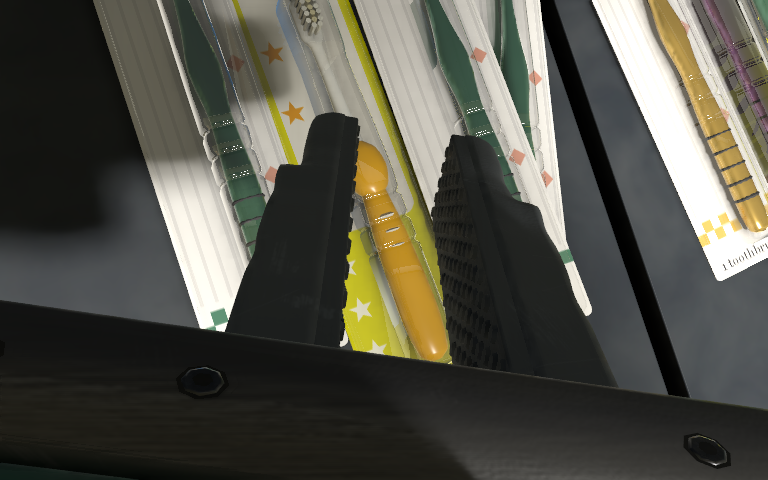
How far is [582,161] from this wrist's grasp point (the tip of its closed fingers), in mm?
161

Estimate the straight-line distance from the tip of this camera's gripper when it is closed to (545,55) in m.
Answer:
0.169

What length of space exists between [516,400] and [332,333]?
0.103 feet

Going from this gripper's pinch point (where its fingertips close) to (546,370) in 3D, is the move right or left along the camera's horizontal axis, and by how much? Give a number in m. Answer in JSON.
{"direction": "right", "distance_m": 0.019}

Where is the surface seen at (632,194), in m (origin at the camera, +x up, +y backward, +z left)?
(0.020, -0.325, -0.112)

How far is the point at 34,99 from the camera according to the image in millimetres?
257

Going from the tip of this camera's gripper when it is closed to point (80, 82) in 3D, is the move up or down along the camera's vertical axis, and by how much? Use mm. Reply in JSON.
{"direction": "up", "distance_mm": 39}

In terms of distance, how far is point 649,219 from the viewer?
1.066 ft

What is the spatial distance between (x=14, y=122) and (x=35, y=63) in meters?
0.023

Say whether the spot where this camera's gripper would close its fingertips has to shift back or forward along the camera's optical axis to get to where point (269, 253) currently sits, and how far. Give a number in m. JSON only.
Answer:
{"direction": "back", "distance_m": 0.072}

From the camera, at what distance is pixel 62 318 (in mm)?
73

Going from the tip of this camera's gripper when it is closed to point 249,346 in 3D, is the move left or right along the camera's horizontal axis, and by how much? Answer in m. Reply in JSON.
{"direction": "left", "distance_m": 0.017}

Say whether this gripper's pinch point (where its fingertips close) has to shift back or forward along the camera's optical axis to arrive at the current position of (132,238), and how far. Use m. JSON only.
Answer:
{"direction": "forward", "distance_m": 0.073}

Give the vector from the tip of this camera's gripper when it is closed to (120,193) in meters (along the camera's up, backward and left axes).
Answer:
(-0.002, -0.075, 0.098)

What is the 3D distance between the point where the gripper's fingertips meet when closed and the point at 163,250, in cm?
11.4

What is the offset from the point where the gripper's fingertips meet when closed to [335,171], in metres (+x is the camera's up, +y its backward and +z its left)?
(-0.005, 0.041, 0.013)

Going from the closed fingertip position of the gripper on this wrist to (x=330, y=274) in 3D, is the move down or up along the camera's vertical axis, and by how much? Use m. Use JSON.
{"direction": "down", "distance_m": 0.023}

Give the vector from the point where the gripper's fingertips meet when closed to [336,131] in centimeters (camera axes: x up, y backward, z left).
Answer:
(0.6, 2.0, 1.4)

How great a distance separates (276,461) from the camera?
61mm

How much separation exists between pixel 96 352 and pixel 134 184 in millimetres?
204
